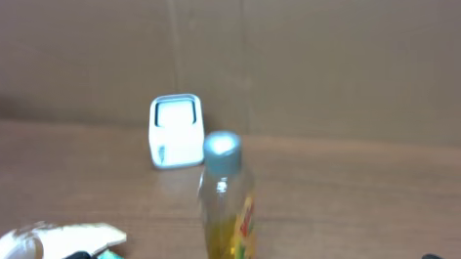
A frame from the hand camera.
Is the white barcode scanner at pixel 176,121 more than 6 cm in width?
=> Yes
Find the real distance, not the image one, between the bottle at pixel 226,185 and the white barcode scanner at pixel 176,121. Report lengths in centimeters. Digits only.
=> 32.8
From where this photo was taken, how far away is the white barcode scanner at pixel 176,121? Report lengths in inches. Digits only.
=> 21.5
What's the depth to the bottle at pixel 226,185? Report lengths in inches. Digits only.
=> 9.9
